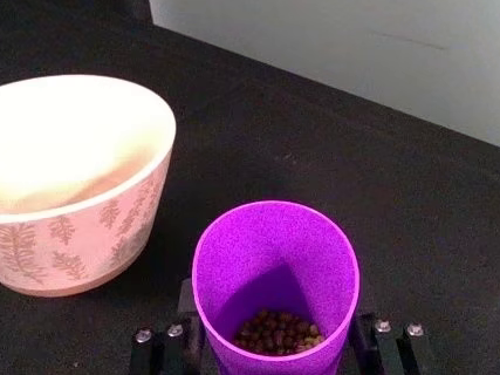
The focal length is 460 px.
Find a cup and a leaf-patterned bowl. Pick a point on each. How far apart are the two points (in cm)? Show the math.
Cup: at (271, 253), depth ≈ 16.7 cm
Leaf-patterned bowl: at (39, 171), depth ≈ 30.0 cm
Gap across the image ≈ 14.4 cm
Depth gap = 30.0 - 16.7 = 13.3 cm
Total distance = √(gap across the image² + depth gap²) = √(14.4² + 13.3²) = 19.6 cm
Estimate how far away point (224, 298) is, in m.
0.167
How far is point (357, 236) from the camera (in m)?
0.292
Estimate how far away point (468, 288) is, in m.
0.260
